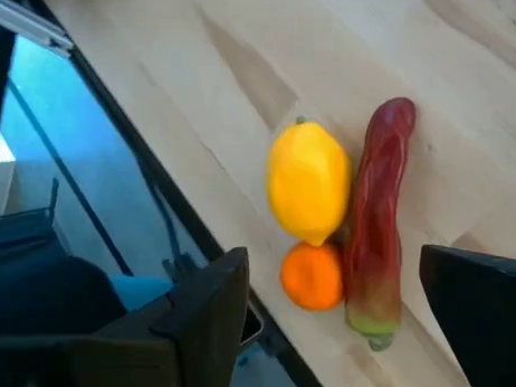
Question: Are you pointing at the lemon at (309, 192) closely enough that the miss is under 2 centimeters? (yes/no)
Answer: yes

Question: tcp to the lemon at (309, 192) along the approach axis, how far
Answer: 78 millimeters

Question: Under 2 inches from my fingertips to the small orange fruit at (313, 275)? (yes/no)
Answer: no

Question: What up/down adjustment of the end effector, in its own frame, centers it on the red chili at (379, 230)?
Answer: down by 22 millimeters

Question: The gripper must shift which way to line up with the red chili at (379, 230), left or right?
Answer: right

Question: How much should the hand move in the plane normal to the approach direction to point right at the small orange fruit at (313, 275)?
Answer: left by 5 millimeters; down by 58 millimeters

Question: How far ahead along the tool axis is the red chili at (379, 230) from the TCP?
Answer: 67 millimeters

